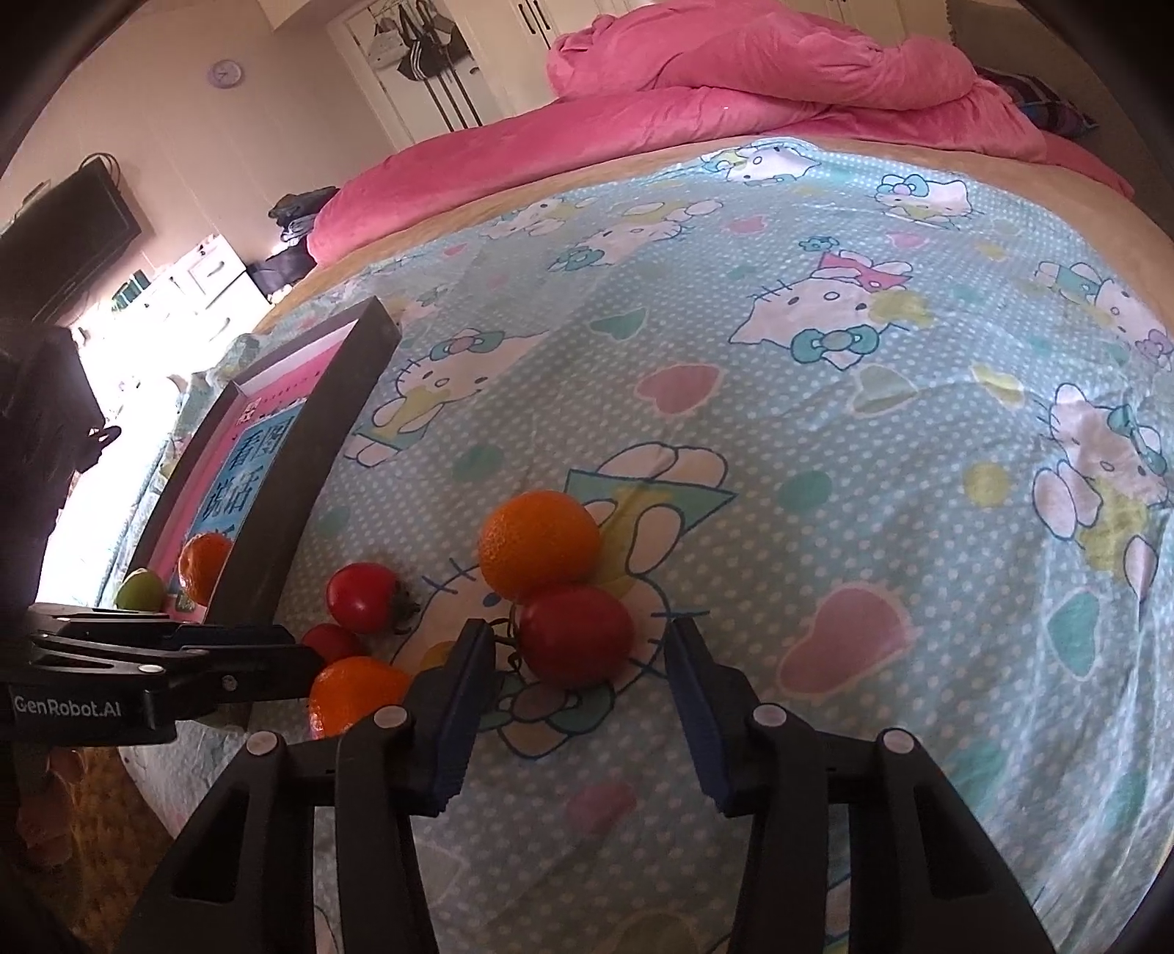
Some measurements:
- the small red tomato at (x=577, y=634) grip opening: 3.1 cm
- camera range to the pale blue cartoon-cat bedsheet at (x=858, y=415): 13.8 cm
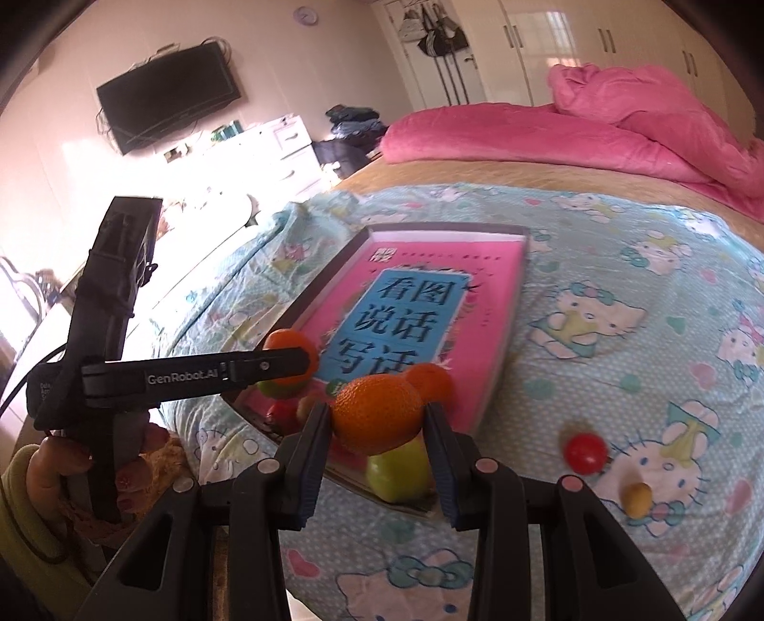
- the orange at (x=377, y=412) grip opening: 3.6 cm
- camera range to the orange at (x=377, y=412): 10.4 cm
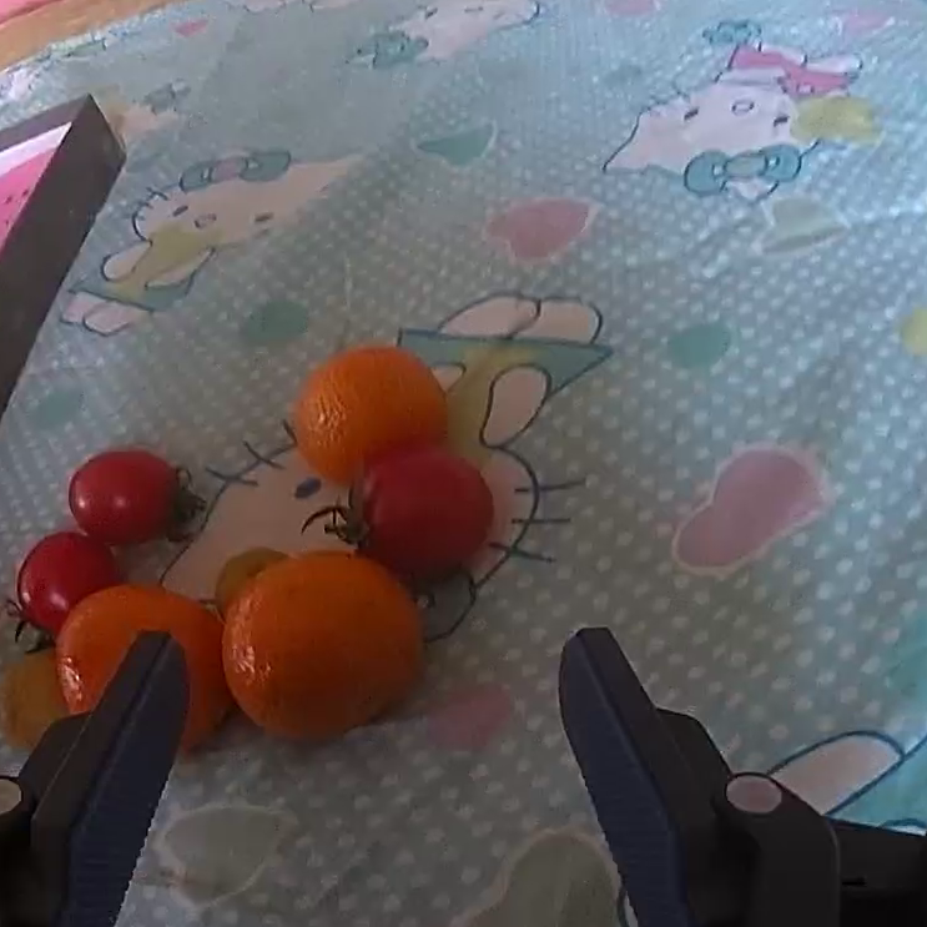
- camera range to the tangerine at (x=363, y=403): 18.3 cm
